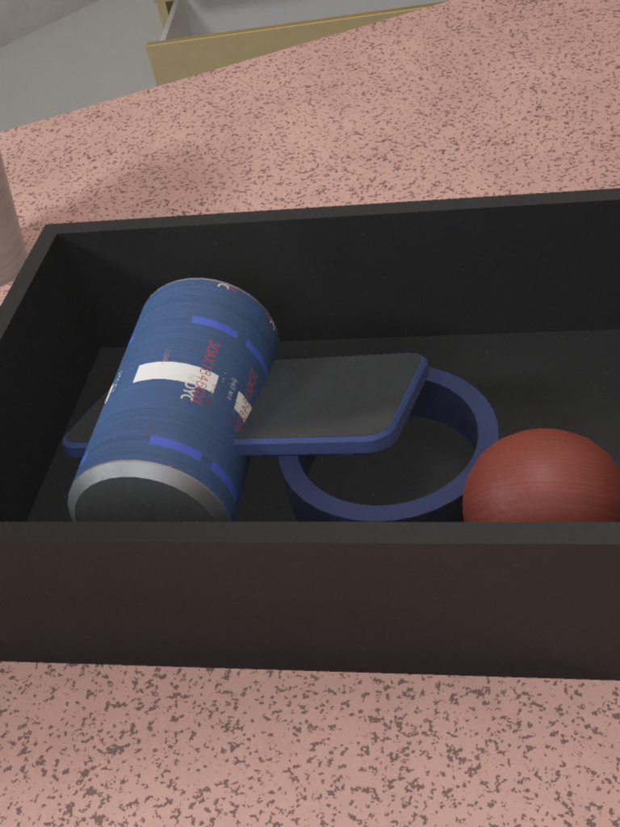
Q1. Along the viewing direction, how far away is the can at (178, 409) in cm? Return JSON.
A1. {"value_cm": 43.4}

Q2. Tell me how far into the scene pixel (500, 570) sits, measured from the camera. Use cm. Return JSON.
A2. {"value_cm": 35.7}

Q3. depth check: pixel (534, 26) vs pixel (270, 803), which is farther
Return JSON.
A3. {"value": "pixel (534, 26)"}

Q4. the depth at pixel (529, 577) in cm? Return JSON.
A4. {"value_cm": 35.7}

Q5. Estimate the camera's range to pixel (169, 572). Use cm. Return JSON.
A5. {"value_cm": 38.4}

